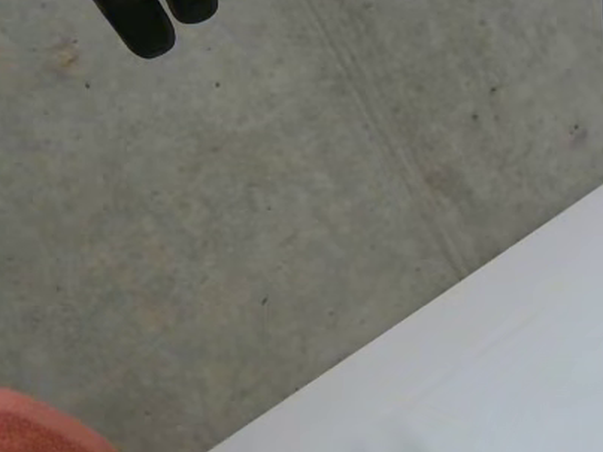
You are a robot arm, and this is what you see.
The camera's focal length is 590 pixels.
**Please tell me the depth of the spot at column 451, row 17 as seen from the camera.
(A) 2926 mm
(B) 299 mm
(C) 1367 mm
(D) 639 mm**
(D) 639 mm

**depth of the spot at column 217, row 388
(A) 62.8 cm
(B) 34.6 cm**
(A) 62.8 cm

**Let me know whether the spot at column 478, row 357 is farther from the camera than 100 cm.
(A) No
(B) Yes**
(A) No

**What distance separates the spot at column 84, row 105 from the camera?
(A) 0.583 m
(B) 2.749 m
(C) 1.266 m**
(A) 0.583 m

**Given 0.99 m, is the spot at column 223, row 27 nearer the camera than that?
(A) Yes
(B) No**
(A) Yes

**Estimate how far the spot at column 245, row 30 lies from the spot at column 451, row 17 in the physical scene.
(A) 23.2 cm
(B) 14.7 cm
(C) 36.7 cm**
(A) 23.2 cm

